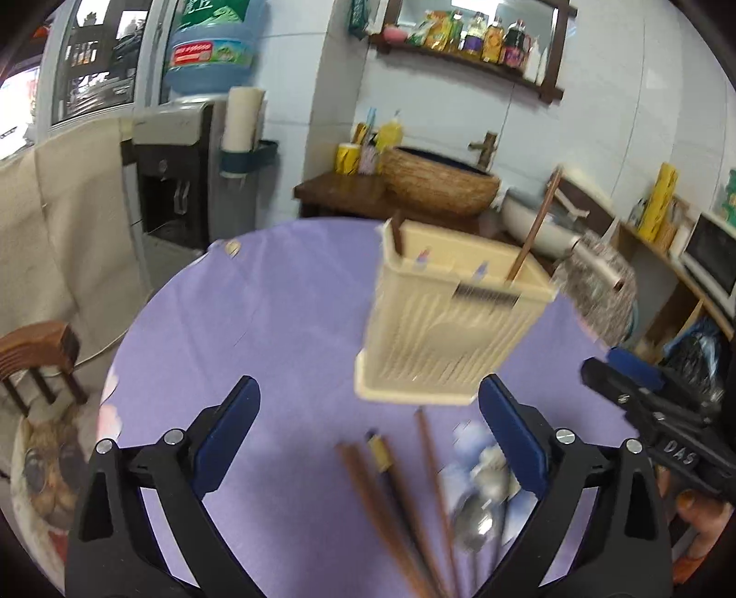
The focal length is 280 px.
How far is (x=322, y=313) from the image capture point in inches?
13.83

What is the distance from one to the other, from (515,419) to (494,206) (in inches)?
42.48

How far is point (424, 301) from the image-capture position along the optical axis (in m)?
0.192

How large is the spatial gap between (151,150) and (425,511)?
3.075ft

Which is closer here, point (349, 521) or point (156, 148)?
point (349, 521)

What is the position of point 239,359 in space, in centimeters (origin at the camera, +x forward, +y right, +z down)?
(27.0, -13.4, 6.5)

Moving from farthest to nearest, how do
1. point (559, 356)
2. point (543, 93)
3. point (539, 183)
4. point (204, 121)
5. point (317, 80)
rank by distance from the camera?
1. point (539, 183)
2. point (543, 93)
3. point (317, 80)
4. point (204, 121)
5. point (559, 356)

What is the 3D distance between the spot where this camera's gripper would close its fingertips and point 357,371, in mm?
164

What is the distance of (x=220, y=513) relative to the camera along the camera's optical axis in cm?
14.7

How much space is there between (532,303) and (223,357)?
0.295 m

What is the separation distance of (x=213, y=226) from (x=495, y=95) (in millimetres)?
1106

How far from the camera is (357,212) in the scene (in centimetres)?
74.9

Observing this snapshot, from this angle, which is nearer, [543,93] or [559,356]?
[559,356]

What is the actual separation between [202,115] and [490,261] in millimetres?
669

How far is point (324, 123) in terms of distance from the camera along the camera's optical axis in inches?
30.98

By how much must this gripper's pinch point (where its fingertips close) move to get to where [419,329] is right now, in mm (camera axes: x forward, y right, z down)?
(78, 39, -11)

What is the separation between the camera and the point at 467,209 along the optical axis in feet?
2.460

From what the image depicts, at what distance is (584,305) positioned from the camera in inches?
26.23

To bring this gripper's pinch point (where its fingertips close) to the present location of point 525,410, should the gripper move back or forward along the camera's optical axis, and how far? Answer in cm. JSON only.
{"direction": "back", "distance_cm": 5.1}

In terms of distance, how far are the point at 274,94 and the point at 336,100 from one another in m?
0.227

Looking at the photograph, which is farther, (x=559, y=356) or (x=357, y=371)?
(x=559, y=356)

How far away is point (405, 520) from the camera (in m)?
0.172

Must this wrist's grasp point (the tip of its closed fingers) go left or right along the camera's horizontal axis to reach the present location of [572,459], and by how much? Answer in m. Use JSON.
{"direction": "right", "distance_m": 0.055}

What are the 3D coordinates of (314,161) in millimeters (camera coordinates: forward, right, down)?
(832, -172, -439)

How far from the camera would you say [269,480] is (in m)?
0.183

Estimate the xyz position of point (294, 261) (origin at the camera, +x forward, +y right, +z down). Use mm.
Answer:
(425, -113, -55)

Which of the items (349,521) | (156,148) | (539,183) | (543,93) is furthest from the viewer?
(539,183)
